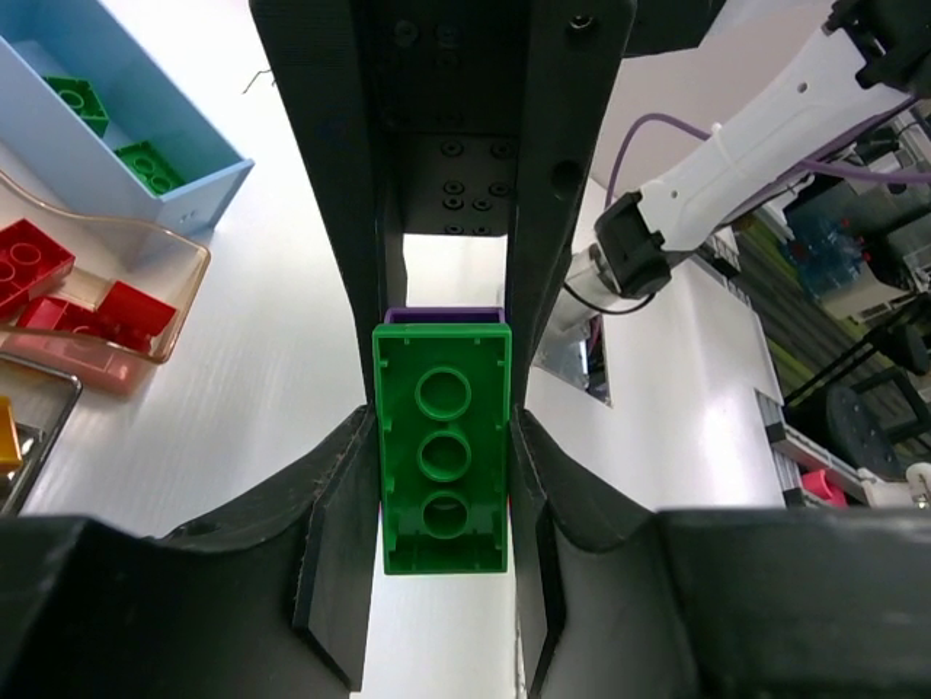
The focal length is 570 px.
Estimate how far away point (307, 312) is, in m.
0.431
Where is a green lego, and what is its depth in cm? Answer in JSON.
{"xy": [441, 374], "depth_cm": 13.4}
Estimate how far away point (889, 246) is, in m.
4.214
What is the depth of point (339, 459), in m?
0.105
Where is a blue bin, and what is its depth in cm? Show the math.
Location: (50, 37)
Endpoints: (40, 177), (156, 65)
Size in the image = sqrt((156 - 40)^2 + (177 - 65)^2) = 161 px
True size ≈ 9.8 cm
Distance from the camera = focal length * true size / size in the image = 570 * 9.8 / 161 = 34.7 cm
